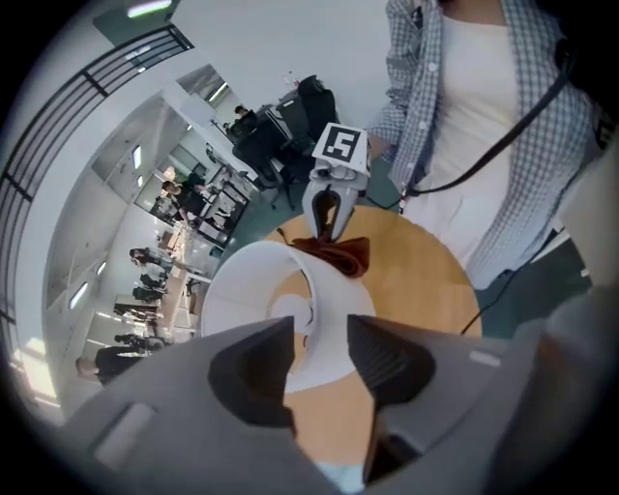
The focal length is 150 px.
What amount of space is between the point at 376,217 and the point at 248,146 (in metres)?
1.288

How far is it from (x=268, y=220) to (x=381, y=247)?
1736 millimetres

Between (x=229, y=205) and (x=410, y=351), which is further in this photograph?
(x=229, y=205)

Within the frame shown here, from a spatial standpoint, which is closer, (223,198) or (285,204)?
(285,204)

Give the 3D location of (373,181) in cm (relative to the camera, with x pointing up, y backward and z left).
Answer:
(71.0, -145.3, -64.2)

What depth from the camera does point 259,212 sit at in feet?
6.892

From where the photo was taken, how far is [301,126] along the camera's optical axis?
4.674 ft

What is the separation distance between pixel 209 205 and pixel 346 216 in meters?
2.439

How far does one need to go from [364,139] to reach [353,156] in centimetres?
2.9

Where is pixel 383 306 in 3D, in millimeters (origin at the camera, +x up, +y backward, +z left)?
(-171, -367, -191)

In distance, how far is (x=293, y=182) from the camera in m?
1.887

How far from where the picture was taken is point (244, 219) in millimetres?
2233

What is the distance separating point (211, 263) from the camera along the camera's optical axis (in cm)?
254.8

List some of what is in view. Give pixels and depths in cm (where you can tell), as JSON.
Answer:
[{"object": "shade", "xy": [260, 289]}, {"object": "cloth", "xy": [334, 253], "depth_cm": 23.7}]

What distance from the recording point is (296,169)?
145.2 cm

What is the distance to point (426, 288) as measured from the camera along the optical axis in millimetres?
337

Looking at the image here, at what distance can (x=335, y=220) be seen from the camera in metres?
0.235

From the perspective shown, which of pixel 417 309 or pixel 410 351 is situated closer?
pixel 410 351
